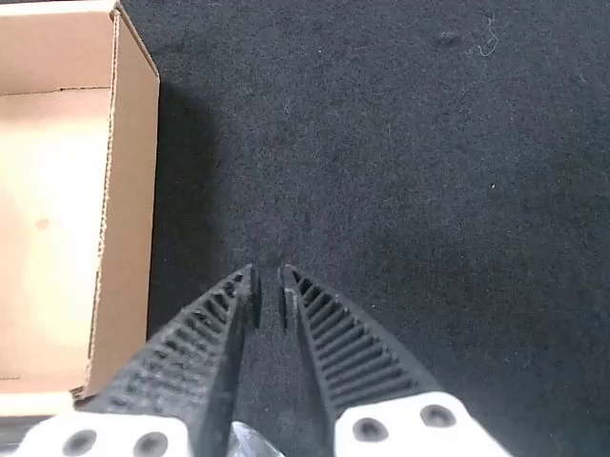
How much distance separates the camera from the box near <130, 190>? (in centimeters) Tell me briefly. Looking through the camera, the box near <130, 190> is about 17.6 centimeters away.
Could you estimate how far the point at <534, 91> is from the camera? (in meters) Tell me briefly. The point at <534, 91> sits 0.211 meters from the camera.
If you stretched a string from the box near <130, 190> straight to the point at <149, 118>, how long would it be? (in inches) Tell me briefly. The 3D distance between the box near <130, 190> and the point at <149, 118> comes to 1.8 inches.
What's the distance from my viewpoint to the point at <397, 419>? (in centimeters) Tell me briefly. From where the picture was taken, the point at <397, 419> is about 7.7 centimeters away.
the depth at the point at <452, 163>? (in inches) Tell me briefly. The range from the camera to the point at <452, 163> is 8.0 inches.
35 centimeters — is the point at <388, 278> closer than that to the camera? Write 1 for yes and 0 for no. 1
